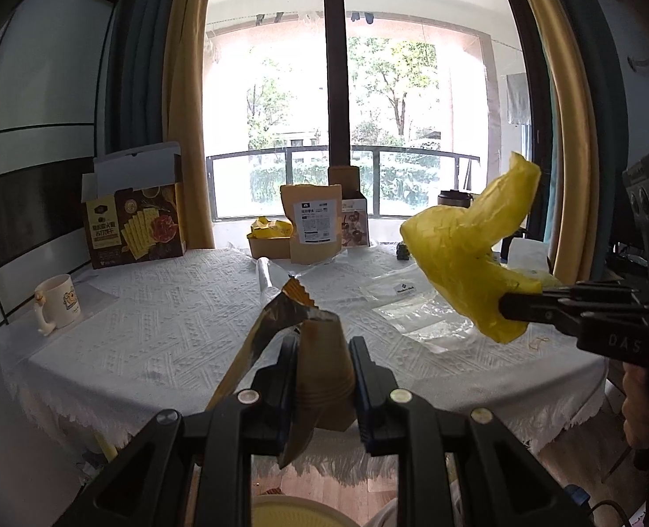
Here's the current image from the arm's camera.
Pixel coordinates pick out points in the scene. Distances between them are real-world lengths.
[INFO] point (129, 86) to point (233, 211) straight line: 188 cm
[INFO] distance from point (505, 117) to point (203, 322): 240 cm
[INFO] point (129, 86) depth value: 57 cm
